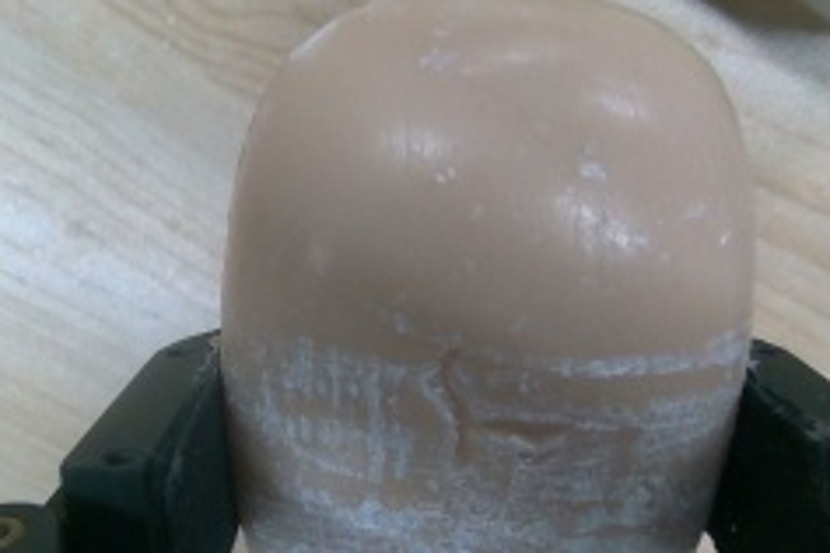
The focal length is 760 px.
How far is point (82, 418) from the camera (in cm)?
16.8
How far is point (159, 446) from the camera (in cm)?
6.9
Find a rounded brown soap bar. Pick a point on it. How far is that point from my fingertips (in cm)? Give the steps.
Where the fingertips would meet: pixel (482, 404), depth ~ 11.2 cm
Rounded brown soap bar: pixel (488, 281), depth ~ 6.8 cm
Ahead = object depth - fingertip depth = 6.8 - 11.2 = -4.4 cm
Right of the fingertips ~ -0.3 cm
Down from the fingertips ~ -1.3 cm
Straight-line distance = sqrt(ahead**2 + right**2 + down**2) = sqrt((-4.4)**2 + (-0.3)**2 + (-1.3)**2) = 4.6 cm
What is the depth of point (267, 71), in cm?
13.4
